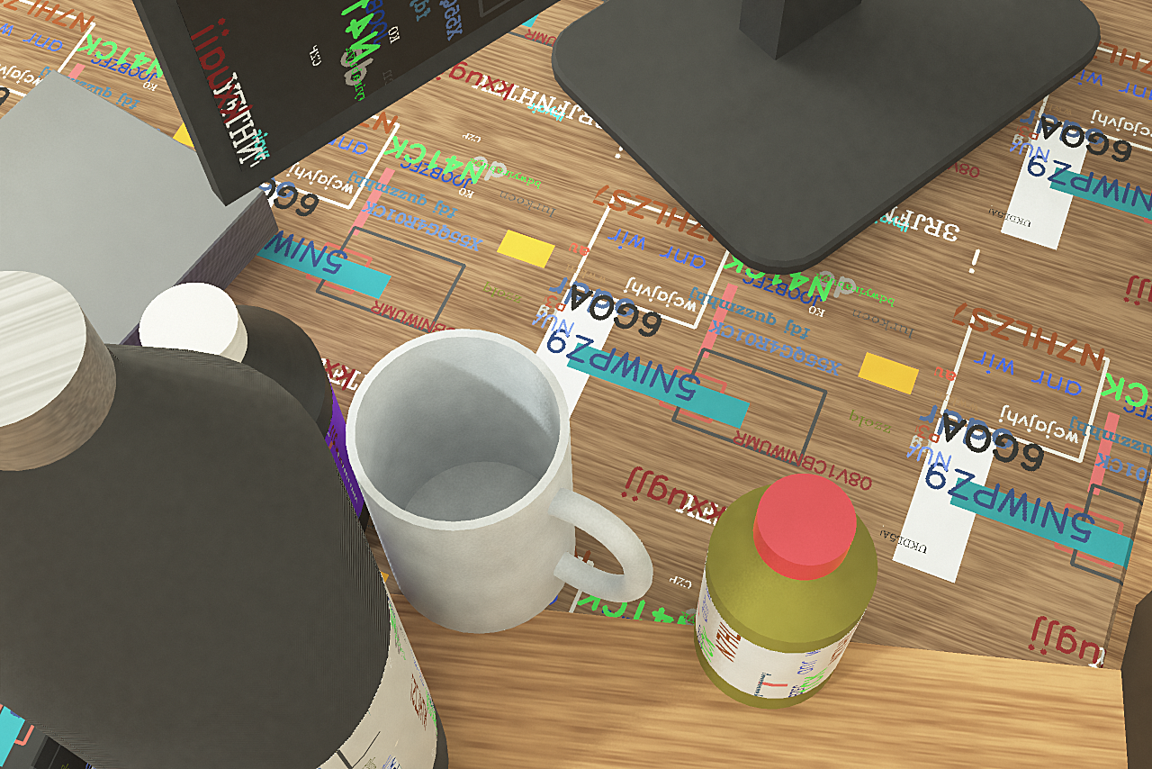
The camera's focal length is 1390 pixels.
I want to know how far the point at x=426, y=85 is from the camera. 25.6 inches.
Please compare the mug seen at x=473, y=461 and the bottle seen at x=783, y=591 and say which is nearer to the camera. The bottle.
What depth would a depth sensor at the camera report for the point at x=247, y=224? 23.2 inches.
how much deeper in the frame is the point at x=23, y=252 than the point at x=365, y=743 8.1 inches.
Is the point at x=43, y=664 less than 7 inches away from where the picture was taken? No.
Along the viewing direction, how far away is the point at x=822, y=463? 21.9 inches.
